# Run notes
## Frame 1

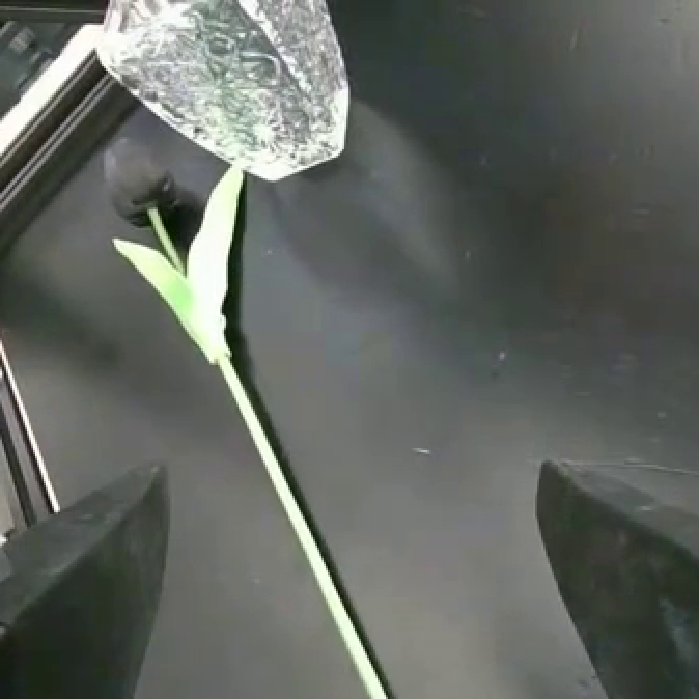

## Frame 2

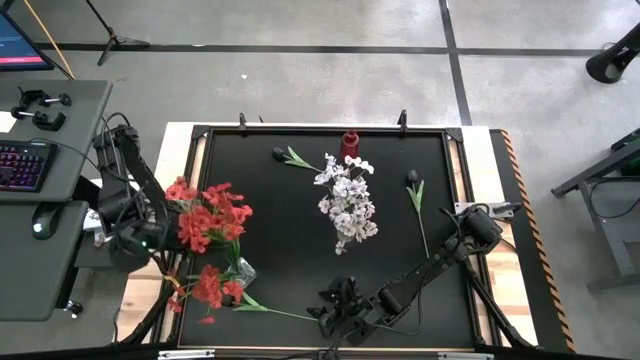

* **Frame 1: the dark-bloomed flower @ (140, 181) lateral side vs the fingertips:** left
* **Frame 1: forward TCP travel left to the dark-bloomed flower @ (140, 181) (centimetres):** 23.9
